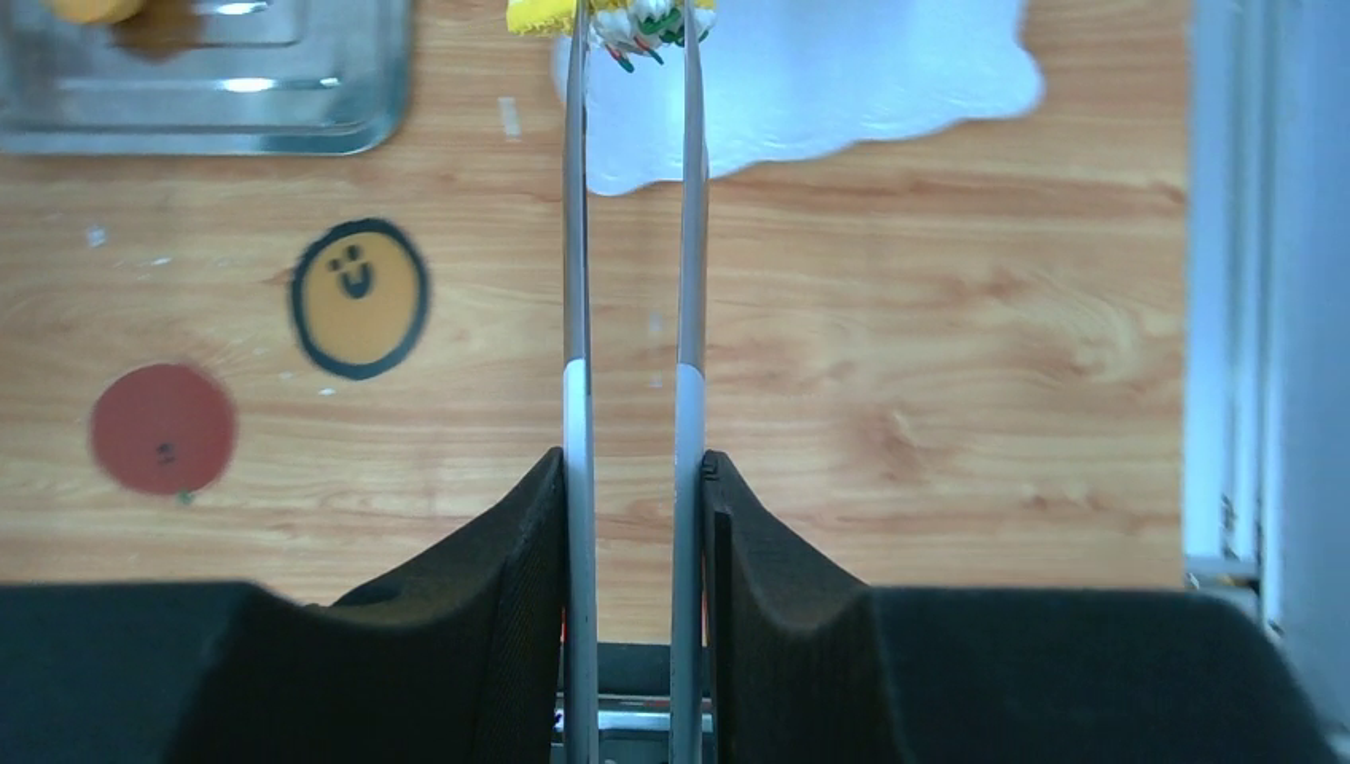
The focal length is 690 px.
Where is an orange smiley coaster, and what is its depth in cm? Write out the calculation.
Pixel: (358, 282)
Endpoints: (327, 234), (393, 367)
Size in the image = √((393 − 327)² + (367 − 234)²) = 148 px
Physical size ≈ 8.5 cm
Distance from the camera = focal length × physical size ÷ size in the image = 690 × 8.5 ÷ 148 = 39.6 cm
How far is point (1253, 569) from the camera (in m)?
0.38
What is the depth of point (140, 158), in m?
0.40
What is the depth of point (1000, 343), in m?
0.38
